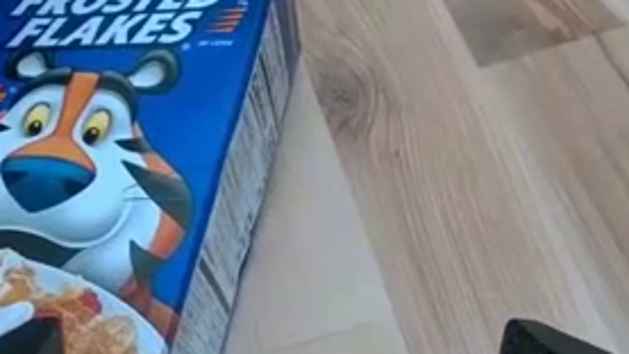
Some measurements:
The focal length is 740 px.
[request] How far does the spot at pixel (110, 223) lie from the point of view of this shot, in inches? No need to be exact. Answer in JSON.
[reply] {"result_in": 5}
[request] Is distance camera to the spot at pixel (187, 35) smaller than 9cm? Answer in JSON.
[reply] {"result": false}
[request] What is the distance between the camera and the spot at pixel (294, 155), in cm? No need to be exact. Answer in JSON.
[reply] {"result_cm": 20}
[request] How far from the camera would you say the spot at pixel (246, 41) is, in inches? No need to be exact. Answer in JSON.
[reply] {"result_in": 6}
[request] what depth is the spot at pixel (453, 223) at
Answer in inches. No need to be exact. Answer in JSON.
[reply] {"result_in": 7}
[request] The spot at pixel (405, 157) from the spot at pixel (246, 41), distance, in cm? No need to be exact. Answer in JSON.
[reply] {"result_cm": 6}
